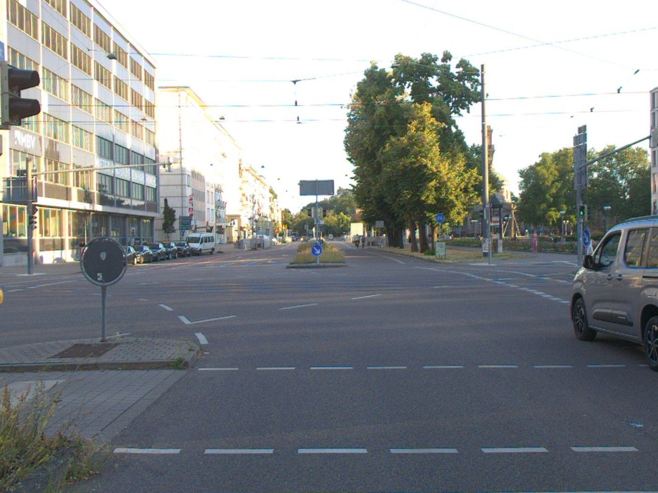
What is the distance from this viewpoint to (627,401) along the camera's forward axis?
778 centimetres

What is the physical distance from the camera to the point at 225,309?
17321mm

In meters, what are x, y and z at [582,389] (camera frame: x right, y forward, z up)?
(2.67, 8.35, -1.44)

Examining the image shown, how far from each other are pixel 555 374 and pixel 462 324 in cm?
500

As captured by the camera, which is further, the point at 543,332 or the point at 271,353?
the point at 543,332

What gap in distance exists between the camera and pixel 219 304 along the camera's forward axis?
18.5 m

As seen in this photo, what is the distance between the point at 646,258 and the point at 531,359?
1.93 m

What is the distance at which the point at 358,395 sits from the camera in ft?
26.7

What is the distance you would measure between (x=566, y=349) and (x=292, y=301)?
8.91 meters

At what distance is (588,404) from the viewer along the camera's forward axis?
7617 mm

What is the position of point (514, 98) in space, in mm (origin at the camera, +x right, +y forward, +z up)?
(5451, 23257, 4148)

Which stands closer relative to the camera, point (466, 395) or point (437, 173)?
point (466, 395)

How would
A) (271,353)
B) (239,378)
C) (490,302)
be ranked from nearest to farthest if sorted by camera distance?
(239,378)
(271,353)
(490,302)

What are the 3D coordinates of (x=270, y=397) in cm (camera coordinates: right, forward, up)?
(-60, 807, -146)

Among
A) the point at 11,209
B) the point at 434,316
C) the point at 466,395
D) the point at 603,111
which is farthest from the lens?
the point at 11,209

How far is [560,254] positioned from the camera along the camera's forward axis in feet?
169

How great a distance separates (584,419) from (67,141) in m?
64.4

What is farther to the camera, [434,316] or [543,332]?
[434,316]

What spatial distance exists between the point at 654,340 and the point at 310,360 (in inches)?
171

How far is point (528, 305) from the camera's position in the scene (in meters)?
17.6

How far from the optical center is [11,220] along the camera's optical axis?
55.2 meters

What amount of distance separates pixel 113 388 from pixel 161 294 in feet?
47.5

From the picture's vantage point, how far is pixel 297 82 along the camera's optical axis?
21.3m
